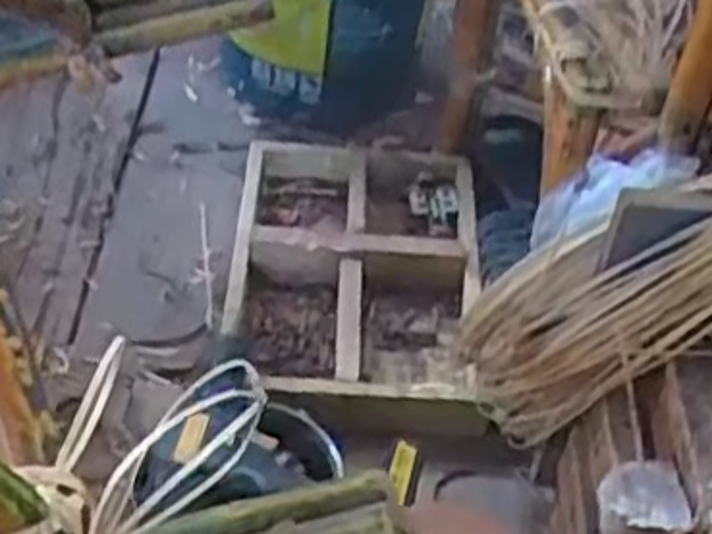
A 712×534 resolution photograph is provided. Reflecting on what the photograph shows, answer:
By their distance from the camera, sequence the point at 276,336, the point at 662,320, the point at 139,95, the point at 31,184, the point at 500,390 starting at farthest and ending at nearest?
the point at 139,95
the point at 31,184
the point at 276,336
the point at 500,390
the point at 662,320

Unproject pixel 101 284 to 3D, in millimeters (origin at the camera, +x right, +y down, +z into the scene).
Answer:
(-257, 17, 1149)

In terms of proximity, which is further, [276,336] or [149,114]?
[149,114]

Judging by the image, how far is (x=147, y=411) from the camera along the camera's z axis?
3.537ft

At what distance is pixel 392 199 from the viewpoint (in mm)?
1298

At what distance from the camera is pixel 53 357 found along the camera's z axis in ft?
3.618

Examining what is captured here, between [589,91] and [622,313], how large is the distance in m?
0.156

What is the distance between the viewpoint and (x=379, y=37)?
1.311 metres

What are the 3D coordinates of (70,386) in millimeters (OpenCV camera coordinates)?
(-267, 112, 1068)

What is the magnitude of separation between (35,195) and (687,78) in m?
0.729

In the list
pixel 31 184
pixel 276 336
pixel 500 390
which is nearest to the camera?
pixel 500 390

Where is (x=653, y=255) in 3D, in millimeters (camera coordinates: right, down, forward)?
(200, -8, 761)

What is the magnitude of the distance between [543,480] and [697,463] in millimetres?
294

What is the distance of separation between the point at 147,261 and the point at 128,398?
168 mm

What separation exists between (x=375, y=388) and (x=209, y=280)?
0.814ft

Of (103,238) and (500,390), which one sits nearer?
(500,390)

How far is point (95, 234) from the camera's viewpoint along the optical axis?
1218 millimetres

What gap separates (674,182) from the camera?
0.769 meters

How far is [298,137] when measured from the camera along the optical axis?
137.1 centimetres

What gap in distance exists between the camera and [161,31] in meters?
0.860

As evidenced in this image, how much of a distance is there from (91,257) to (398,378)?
1.172 feet

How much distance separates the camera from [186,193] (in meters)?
1.282

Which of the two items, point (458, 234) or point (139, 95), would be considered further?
point (139, 95)
